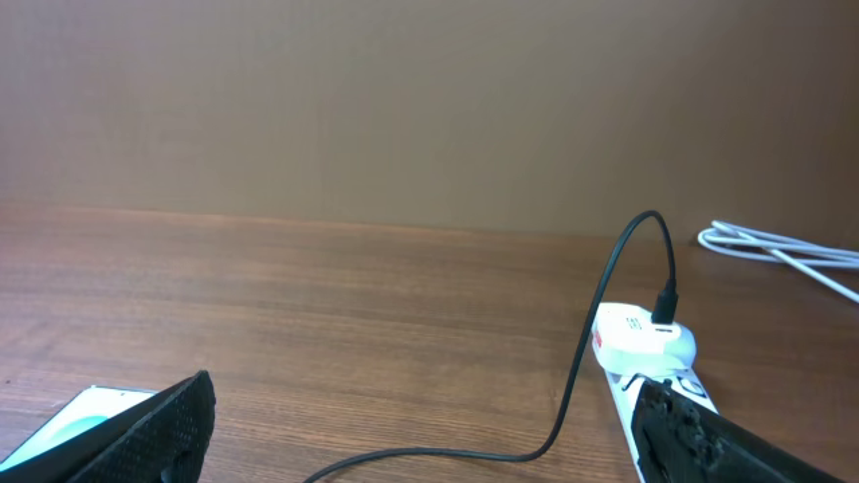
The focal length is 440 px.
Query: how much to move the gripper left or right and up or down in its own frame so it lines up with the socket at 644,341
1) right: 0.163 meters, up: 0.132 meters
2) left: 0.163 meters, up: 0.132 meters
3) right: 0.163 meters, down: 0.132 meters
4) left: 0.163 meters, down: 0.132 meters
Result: 3
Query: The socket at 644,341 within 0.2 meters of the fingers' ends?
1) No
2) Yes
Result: 1
